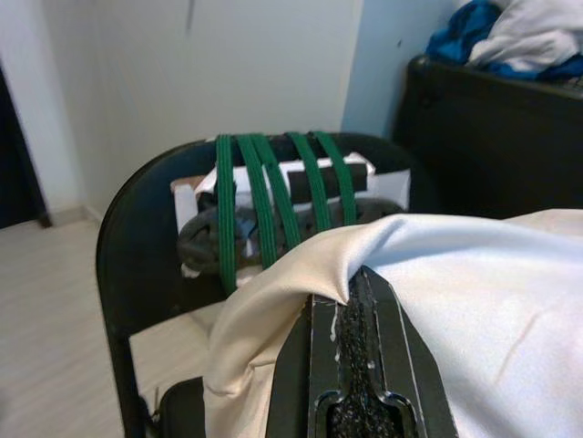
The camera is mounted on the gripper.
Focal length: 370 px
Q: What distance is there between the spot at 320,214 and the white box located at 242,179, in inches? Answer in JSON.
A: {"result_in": 3.4}
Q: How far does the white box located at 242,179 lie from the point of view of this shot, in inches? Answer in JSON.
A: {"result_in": 14.5}
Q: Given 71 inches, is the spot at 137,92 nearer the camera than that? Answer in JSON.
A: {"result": true}
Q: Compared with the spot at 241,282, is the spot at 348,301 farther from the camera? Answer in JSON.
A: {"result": false}
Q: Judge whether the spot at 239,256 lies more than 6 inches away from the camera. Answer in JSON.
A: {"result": true}
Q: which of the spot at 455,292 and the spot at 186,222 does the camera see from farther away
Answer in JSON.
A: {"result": "spot at 186,222"}
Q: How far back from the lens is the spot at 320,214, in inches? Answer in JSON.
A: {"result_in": 15.2}
